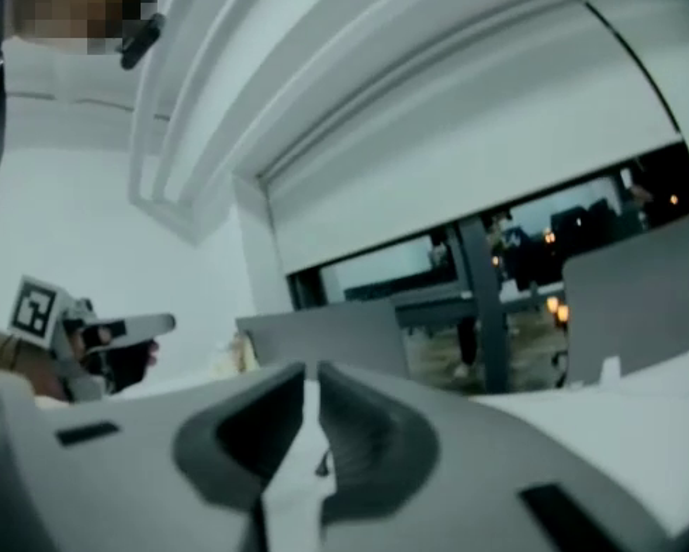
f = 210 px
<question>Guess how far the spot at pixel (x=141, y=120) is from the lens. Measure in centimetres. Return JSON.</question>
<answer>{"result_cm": 56.9}</answer>
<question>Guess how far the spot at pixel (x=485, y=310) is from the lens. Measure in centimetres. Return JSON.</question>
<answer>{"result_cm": 63.5}</answer>
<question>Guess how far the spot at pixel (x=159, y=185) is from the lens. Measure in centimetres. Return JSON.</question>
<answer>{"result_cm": 108.6}</answer>
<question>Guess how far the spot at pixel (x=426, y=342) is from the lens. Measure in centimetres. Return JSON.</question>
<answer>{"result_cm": 300.0}</answer>
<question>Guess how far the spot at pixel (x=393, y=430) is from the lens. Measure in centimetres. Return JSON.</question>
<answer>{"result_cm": 6.5}</answer>
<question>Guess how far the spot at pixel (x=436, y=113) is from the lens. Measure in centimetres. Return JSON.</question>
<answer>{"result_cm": 59.5}</answer>
